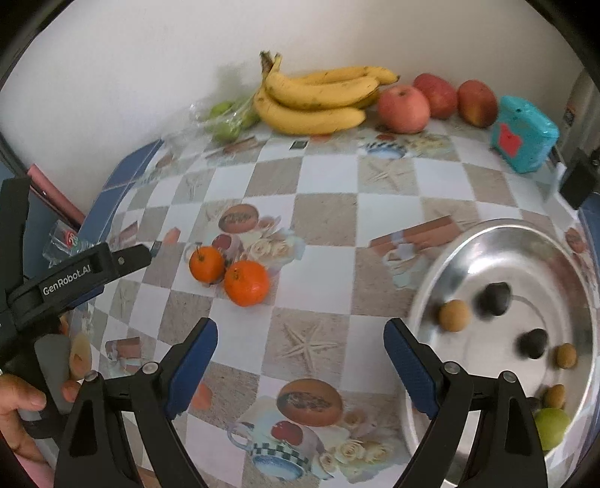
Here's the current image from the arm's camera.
Q1. Need depth of the spot at (360, 202) from the camera. (Unit: cm)
A1. It's about 22.4 centimeters away.

Q2. hey which is further back, the spot at (249, 282) or the spot at (354, 125)
A2. The spot at (354, 125) is the more distant one.

Q3. Where along the depth axis is the spot at (483, 343), counting from the camera in cm?
A3. It's roughly 13.6 centimeters from the lens.

Q4. Estimate the distance between the camera and the spot at (432, 191). (Unit: cm)
A4. Estimated at 20.7 centimeters.

Q5. Estimate the distance that separates the spot at (225, 325) and the spot at (483, 343). (Unit: cm)
A5. Close to 23.4 centimeters.

